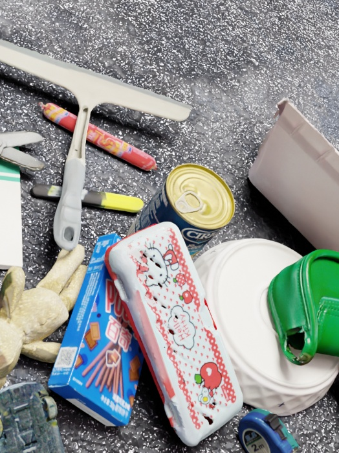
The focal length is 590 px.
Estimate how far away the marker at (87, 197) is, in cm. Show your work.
Edges: (31, 190), (143, 206)
Actual span parallel to the image plane ≈ 12.3 cm
Apparent span = √((143 − 31)² + (206 − 190)²) = 113 px
Depth = focal length × actual span ÷ apparent span = 590 × 12.3 ÷ 113 = 64.2 cm
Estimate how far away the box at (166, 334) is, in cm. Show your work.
Edges: (137, 231), (218, 430)
Actual span parallel to the image plane ≈ 19.9 cm
Apparent span = √((218 − 137)² + (430 − 231)²) = 215 px
Depth = focal length × actual span ÷ apparent span = 590 × 19.9 ÷ 215 = 54.6 cm
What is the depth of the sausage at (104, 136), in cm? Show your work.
Edges: (41, 106), (156, 168)
Actual span parallel to the image plane ≈ 15.2 cm
Apparent span = √((156 − 41)² + (168 − 106)²) = 131 px
Depth = focal length × actual span ÷ apparent span = 590 × 15.2 ÷ 131 = 68.5 cm
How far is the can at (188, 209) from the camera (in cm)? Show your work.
Edges: (184, 163), (132, 233)
Actual span parallel to the image plane ≈ 9.1 cm
Apparent span = √((184 − 132)² + (233 − 163)²) = 87 px
Depth = focal length × actual span ÷ apparent span = 590 × 9.1 ÷ 87 = 61.7 cm
